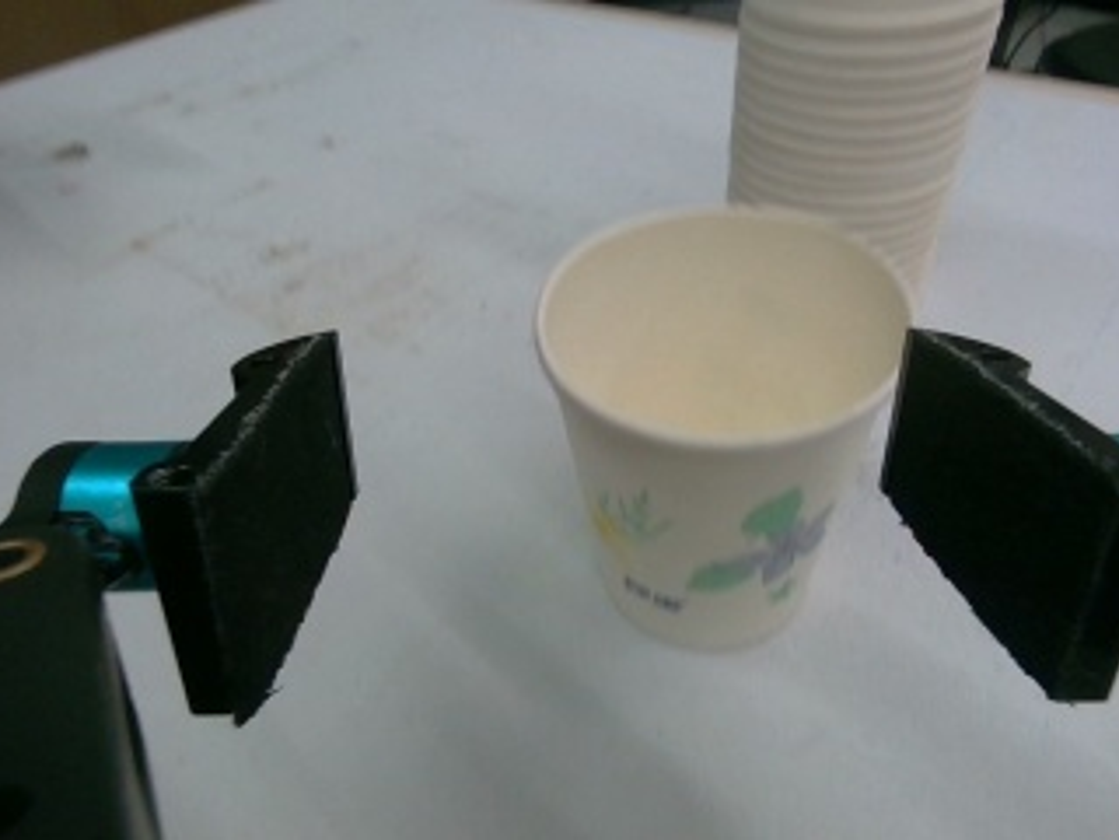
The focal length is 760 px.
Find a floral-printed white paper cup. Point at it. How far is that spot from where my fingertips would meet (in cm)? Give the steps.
Where the fingertips would meet: pixel (619, 463), depth ≈ 11.2 cm
Floral-printed white paper cup: pixel (725, 313), depth ≈ 18.0 cm
Ahead = object depth − fingertip depth = 18.0 − 11.2 = 6.8 cm
Right of the fingertips ≈ 3.1 cm
Down from the fingertips ≈ -3.2 cm
Distance = √(ahead² + right² + down²) = √(6.8² + 3.1² + (-3.2)²) = 8.1 cm
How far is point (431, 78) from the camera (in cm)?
47.8
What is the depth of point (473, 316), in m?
0.285
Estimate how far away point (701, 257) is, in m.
0.173
